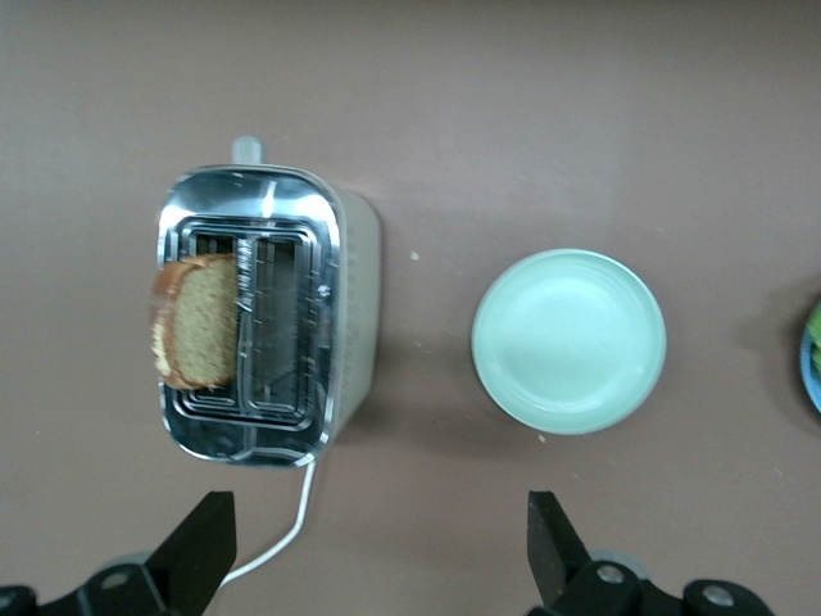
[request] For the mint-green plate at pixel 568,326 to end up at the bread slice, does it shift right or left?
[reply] left
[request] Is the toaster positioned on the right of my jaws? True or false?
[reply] false
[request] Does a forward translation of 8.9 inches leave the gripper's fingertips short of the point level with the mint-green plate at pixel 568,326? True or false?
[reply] true
